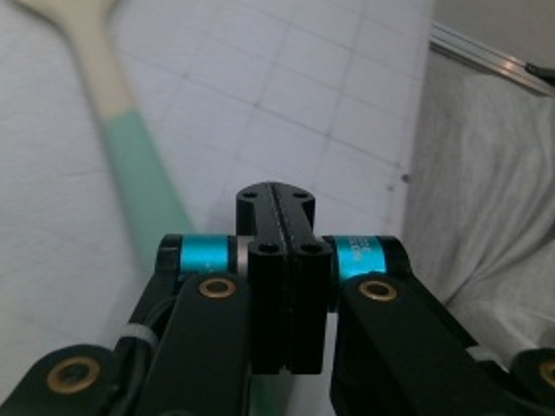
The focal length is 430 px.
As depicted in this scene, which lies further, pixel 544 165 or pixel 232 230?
pixel 544 165

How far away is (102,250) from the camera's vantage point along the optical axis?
100mm

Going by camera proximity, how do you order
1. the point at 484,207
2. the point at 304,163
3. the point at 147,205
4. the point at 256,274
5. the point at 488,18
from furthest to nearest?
the point at 488,18, the point at 484,207, the point at 304,163, the point at 147,205, the point at 256,274

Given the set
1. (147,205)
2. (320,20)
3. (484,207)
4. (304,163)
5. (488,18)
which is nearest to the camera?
(147,205)

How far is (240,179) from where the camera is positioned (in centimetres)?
11.9

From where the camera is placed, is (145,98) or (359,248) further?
(145,98)

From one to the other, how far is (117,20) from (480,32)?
1340 millimetres

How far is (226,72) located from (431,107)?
0.517ft

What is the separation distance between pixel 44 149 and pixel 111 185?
20mm

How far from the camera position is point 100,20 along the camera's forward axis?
0.414 ft

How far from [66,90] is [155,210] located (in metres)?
0.045

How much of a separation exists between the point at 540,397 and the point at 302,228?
0.136ft

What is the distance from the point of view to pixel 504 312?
0.217 meters

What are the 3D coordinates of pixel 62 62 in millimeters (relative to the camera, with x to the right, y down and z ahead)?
(-62, -42, 117)

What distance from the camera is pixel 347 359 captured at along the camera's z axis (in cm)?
6.8

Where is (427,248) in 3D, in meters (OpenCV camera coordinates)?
(0.077, 0.021, 0.236)

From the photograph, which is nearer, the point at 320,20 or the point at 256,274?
the point at 256,274

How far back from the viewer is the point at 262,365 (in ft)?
0.257

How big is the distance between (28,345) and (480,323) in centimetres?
20.0

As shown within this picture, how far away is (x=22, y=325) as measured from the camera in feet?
0.291

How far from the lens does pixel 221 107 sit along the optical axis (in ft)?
0.415

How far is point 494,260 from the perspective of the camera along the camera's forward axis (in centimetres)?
23.8

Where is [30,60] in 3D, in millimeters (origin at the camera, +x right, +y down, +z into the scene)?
(-70, -42, 114)
